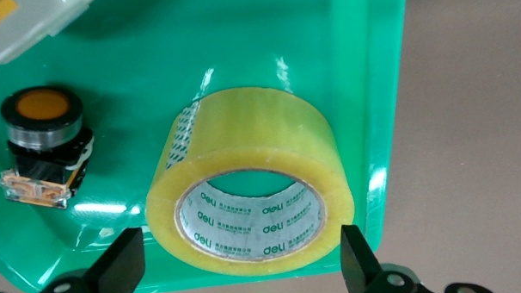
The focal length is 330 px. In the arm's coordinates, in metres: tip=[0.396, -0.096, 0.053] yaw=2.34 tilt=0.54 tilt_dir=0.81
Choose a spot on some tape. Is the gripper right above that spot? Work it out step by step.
Tape: pixel (246, 181)
Spot straight below the gripper: (245, 154)
Error right in the picture ≈ -0.001 m
Error up in the picture ≈ -0.025 m
Picture right, in the arm's axes = (cos(yaw), sin(yaw)) = (cos(2.34), sin(2.34)) = (-0.696, 0.718)
Picture up, in the arm's axes = (-sin(yaw), cos(yaw)) = (-0.718, -0.696)
Move = error right × picture right + error up × picture up = -0.001 × (-0.696, 0.718) + (-0.025) × (-0.718, -0.696) = (0.019, 0.017) m
New position = tip + move = (0.396, -0.096) + (0.019, 0.017) = (0.415, -0.079) m
Distance to move = √(0.019² + 0.017²) = 0.025 m
Lined up (within 0.02 m)? 0.025 ≥ 0.02, so no
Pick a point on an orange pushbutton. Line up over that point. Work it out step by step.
Orange pushbutton: pixel (41, 141)
Spot straight below the gripper: (245, 154)
Error right in the picture ≈ -0.094 m
Error up in the picture ≈ 0.042 m
Picture right, in the arm's axes = (cos(yaw), sin(yaw)) = (cos(2.34), sin(2.34)) = (-0.696, 0.718)
Picture up, in the arm's axes = (-sin(yaw), cos(yaw)) = (-0.718, -0.696)
Move = error right × picture right + error up × picture up = -0.094 × (-0.696, 0.718) + 0.042 × (-0.718, -0.696) = (0.035, -0.097) m
New position = tip + move = (0.396, -0.096) + (0.035, -0.097) = (0.431, -0.193) m
Distance to move = √(0.035² + (-0.097)²) = 0.103 m
Lined up to begin with (within 0.02 m)? 0.103 ≥ 0.02, so no
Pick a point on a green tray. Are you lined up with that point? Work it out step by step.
Green tray: pixel (331, 25)
Spot straight below the gripper: (245, 154)
Error right in the picture ≈ 0.047 m
Error up in the picture ≈ 0.083 m
Picture right, in the arm's axes = (cos(yaw), sin(yaw)) = (cos(2.34), sin(2.34)) = (-0.696, 0.718)
Picture up, in the arm's axes = (-sin(yaw), cos(yaw)) = (-0.718, -0.696)
Move = error right × picture right + error up × picture up = 0.047 × (-0.696, 0.718) + 0.083 × (-0.718, -0.696) = (-0.092, -0.024) m
New position = tip + move = (0.396, -0.096) + (-0.092, -0.024) = (0.304, -0.120) m
Distance to move = √((-0.092)² + (-0.024)²) = 0.095 m
Lined up (within 0.02 m)? 0.095 ≥ 0.02, so no
